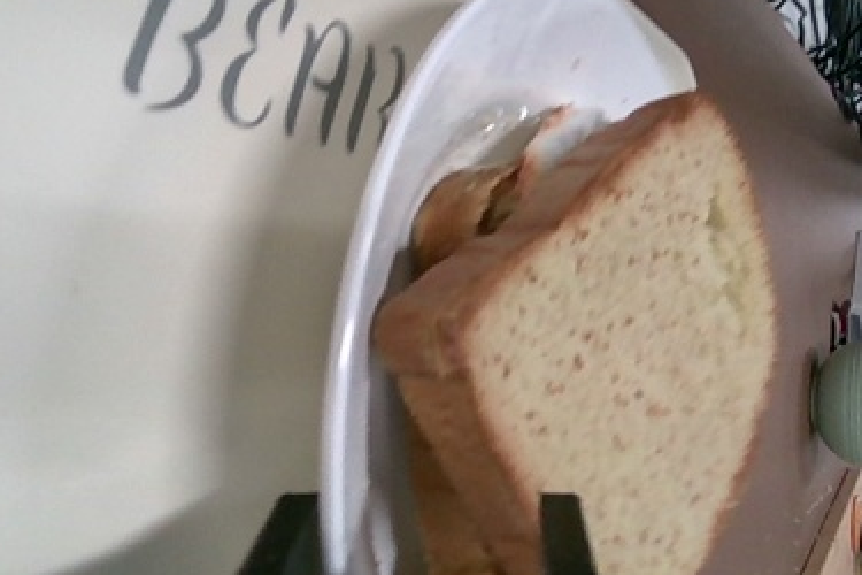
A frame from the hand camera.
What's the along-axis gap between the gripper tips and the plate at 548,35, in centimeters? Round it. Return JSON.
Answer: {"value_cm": 8}
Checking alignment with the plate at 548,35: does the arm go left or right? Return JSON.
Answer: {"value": "right"}
